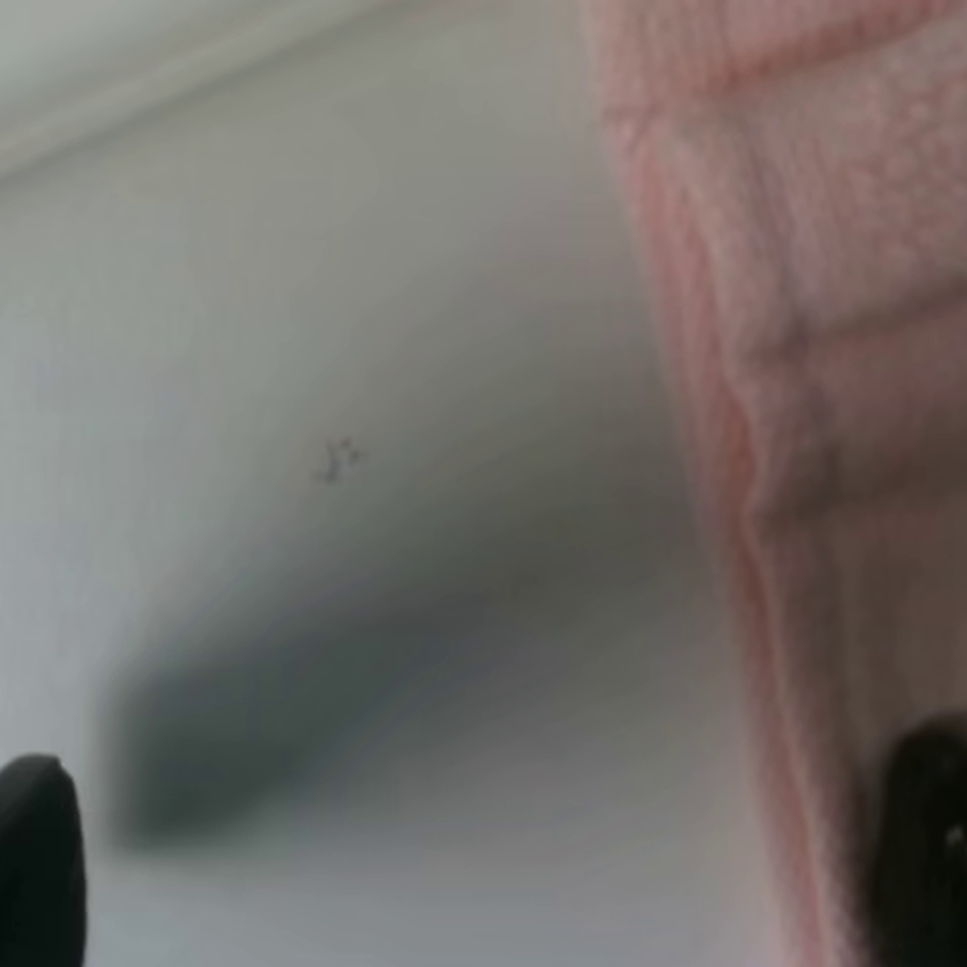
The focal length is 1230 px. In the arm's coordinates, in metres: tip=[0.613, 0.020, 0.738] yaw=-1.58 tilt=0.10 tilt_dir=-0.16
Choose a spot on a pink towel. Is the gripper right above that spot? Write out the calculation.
Pink towel: pixel (849, 167)
Spot straight below the gripper: (463, 769)
Gap right in the image ~ 0.032 m
Gap up in the image ~ 0.060 m
Image right, in the arm's axes = (cos(yaw), sin(yaw)) = (cos(-1.58), sin(-1.58)) = (-0.009, -1.000)
Image up, in the arm's axes = (-sin(yaw), cos(yaw)) = (1.000, -0.009)
Move = gap right * image right + gap up * image up = 0.032 * (-0.009, -1.000) + 0.060 * (1.000, -0.009) = (0.060, -0.033) m
Goal = tip + move = (0.613, 0.020) + (0.060, -0.033) = (0.673, -0.013) m
Distance to move = sqrt(0.060**2 + (-0.033)**2) = 0.068 m
Lined up (within 0.02 m)? 0.068 >= 0.02, so no
